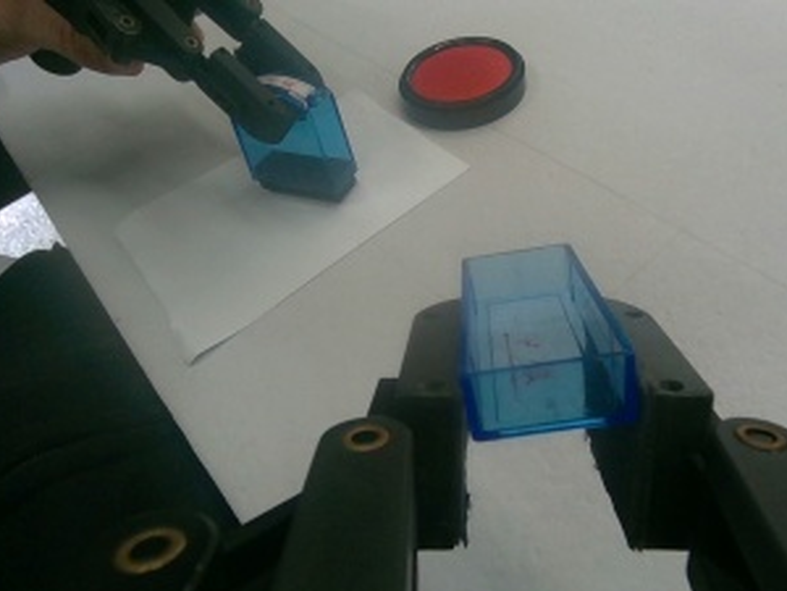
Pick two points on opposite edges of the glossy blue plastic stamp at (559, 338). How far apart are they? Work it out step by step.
Physical size ≈ 2.5 cm
Edges: (463, 349), (622, 331)
Size in the image = √((622 - 463)² + (349 - 331)²) = 160 px
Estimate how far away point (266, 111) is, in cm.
23.8
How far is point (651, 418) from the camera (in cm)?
7.4
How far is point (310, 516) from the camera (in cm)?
5.8
